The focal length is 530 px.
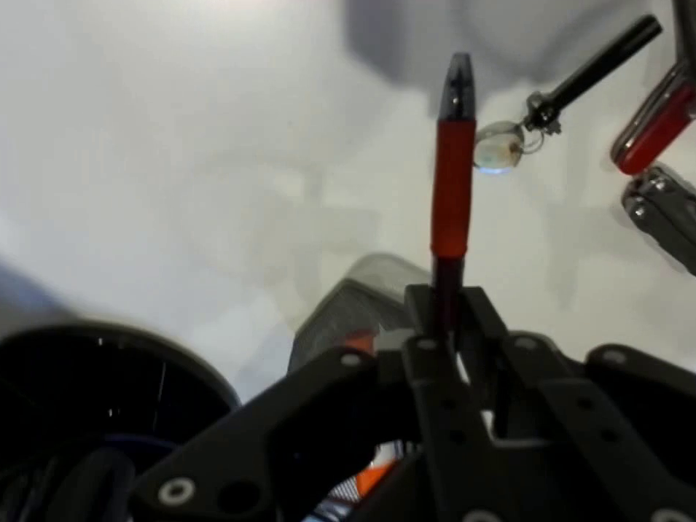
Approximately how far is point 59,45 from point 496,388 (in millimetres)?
268

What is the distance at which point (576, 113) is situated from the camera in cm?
30.7

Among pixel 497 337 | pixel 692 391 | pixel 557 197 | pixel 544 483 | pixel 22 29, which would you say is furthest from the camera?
pixel 557 197

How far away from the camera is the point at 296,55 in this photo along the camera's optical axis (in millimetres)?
280

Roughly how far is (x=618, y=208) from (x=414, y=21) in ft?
0.591

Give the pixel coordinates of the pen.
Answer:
(453, 187)

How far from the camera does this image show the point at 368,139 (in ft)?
1.024

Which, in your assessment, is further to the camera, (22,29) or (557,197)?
(557,197)

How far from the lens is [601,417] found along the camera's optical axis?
9.3 centimetres

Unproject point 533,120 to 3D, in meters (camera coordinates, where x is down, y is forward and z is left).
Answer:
(-0.080, 0.304, -0.106)

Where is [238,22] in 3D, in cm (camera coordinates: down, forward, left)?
(-12.0, 26.9, 5.5)

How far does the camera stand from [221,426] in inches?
3.89

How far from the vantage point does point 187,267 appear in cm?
36.1

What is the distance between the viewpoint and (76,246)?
34.5 centimetres

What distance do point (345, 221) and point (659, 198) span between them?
191 mm

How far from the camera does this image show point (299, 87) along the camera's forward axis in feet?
0.956

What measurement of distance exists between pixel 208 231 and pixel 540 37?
22.4 centimetres

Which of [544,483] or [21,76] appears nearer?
[544,483]
